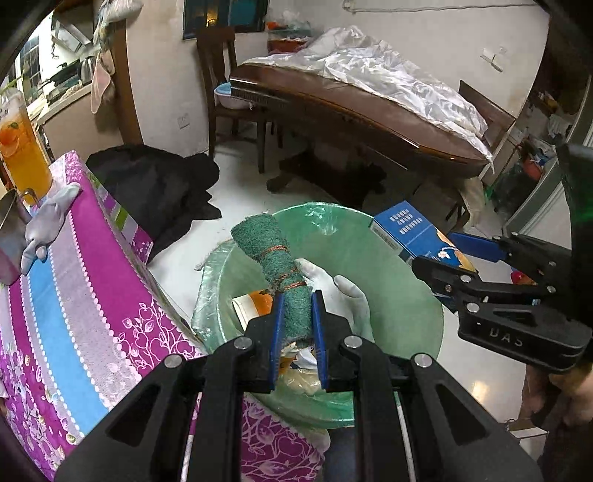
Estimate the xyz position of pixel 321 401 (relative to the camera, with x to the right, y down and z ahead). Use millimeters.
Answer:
(23, 157, 189)

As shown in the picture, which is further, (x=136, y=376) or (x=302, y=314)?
(x=136, y=376)

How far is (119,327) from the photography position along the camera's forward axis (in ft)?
0.515

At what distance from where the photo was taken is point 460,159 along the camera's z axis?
0.438 metres

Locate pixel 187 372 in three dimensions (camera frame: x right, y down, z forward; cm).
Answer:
(-3.9, 4.5, 6.4)

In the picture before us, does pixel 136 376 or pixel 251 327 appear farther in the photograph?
pixel 136 376

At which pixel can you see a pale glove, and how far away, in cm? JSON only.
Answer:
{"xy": [345, 297], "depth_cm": 32.3}

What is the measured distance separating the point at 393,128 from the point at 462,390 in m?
0.523

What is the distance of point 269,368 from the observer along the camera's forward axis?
0.069m

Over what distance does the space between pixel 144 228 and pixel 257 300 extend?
94.6cm

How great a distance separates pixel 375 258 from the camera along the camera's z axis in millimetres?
304

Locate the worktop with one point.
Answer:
(74, 267)

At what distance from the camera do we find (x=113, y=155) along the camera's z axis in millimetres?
948

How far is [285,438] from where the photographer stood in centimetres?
13.4

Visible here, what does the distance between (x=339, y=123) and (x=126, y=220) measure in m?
0.696

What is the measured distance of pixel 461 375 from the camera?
76.4 cm

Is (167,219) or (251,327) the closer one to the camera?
(251,327)

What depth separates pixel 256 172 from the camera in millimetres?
1424

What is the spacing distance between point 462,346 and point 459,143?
963 millimetres
